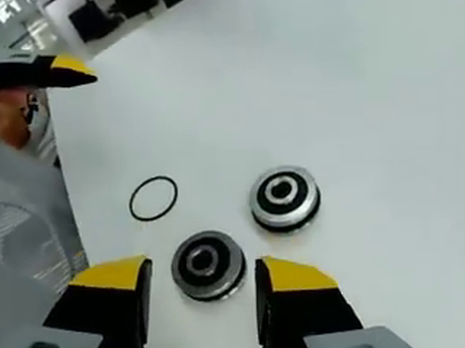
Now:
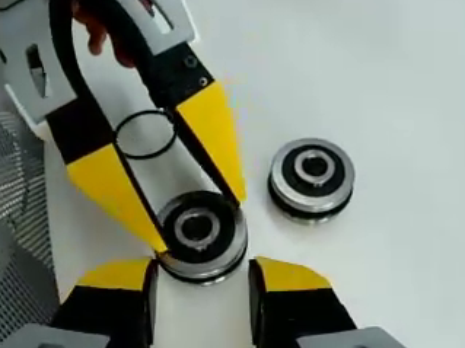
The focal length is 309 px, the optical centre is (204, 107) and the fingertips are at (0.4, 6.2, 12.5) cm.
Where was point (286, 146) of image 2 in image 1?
[258, 179]
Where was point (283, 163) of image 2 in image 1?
[257, 194]
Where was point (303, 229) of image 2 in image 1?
[290, 238]
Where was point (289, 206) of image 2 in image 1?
[270, 225]
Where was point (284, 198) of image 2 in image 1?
[265, 221]
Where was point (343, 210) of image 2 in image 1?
[318, 213]
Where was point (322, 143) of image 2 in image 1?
[286, 168]
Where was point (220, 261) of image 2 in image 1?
[223, 281]
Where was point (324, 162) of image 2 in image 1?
[288, 185]
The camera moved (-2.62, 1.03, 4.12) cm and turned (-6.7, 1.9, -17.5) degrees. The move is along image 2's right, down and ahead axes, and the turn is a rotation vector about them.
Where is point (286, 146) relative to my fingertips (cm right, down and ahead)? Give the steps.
Match in image 1: (258, 179)
Lens distortion: small
Corrected for the turn = (258, 179) rotated by (6.7, -1.9, 17.5) degrees = (228, 153)
Shift in x = 228 - 286 = -58 px
Pixels from centre = 228 - 204 = 24 px
Depth = (focal length * move right - pixels from centre * move ahead) / shift = (309 * (-2.62) - 24 * 4.12) / (-58) = (-809.58 - 98.88) / (-58) = -908.46 / (-58) = 15.7 cm
Right of the camera = (x - centre x) * depth / focal length = (286 - 204) * 15.7 / 309 = 4.2 cm
Down from the camera = (y - centre y) * depth / focal length = (146 - 107) * 15.7 / 309 = 2.0 cm
From the fingertips = (right, down, depth) - fingertips = (4.2, 2.0, 15.7) - (0.4, 6.2, 12.5) = (3.8, -4.2, 3.2) cm
Would the fingertips close on that exact spot? no
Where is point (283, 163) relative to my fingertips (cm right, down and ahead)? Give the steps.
Match in image 1: (257, 194)
Lens distortion: small
Corrected for the turn = (257, 194) rotated by (6.7, -1.9, 17.5) degrees = (223, 166)
Shift in x = 223 - 283 = -60 px
Pixels from centre = 223 - 204 = 19 px
Depth = (focal length * move right - pixels from centre * move ahead) / shift = (309 * (-2.62) - 19 * 4.12) / (-60) = (-809.58 - 78.28) / (-60) = -887.86 / (-60) = 14.8 cm
Right of the camera ≈ 3.9 cm
Down from the camera ≈ 2.8 cm
From the fingertips = (right, down, depth) - fingertips = (3.9, 2.8, 14.8) - (0.4, 6.2, 12.5) = (3.5, -3.4, 2.3) cm
Would the fingertips close on that exact spot? no
